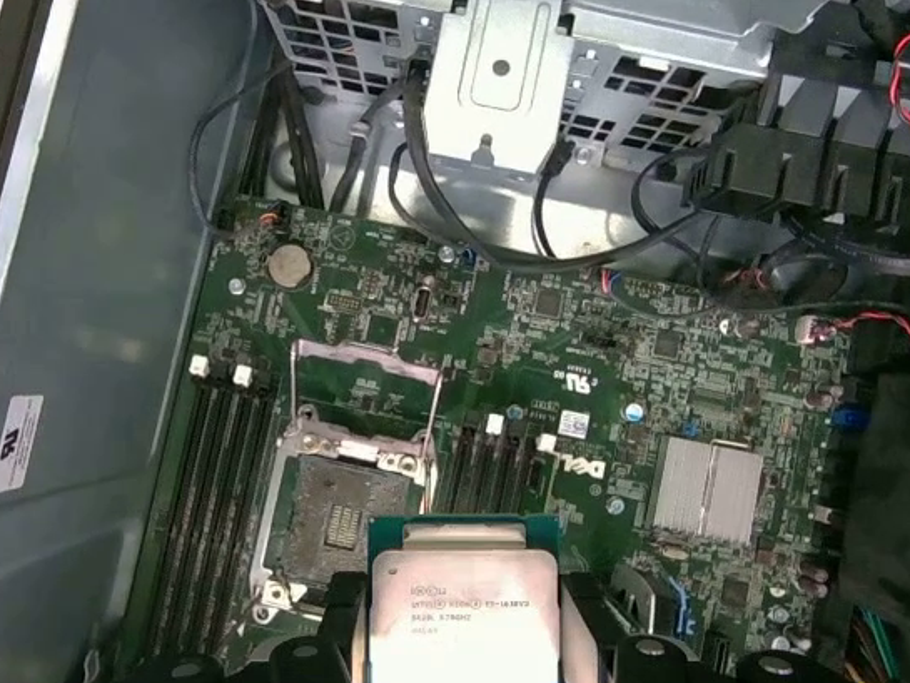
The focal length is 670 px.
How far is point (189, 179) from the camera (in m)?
0.278
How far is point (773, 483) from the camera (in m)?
0.304
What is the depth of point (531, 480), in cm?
30.2
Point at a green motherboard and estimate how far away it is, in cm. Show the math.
Position in the image: (670, 438)
Edge pixels: (169, 427), (811, 556)
Span in pixels = √((811 − 169)² + (556 − 427)²) = 655 px
Actual span ≈ 30.3 cm
Distance = focal length × actual span / span in pixels = 670 × 30.3 / 655 = 31.0 cm
